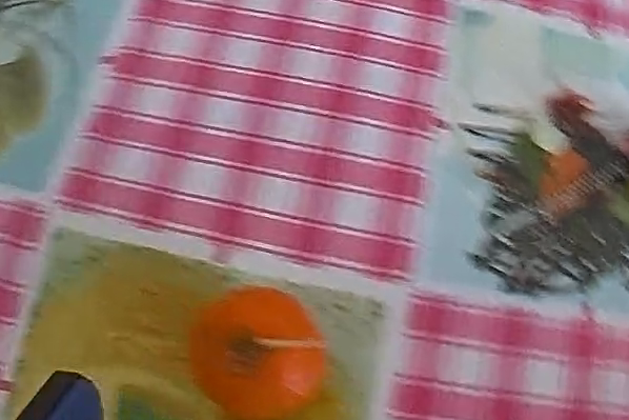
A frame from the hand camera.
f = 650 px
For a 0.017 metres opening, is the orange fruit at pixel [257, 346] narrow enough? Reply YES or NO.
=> NO
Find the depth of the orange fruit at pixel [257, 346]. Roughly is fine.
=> ~0.16 metres
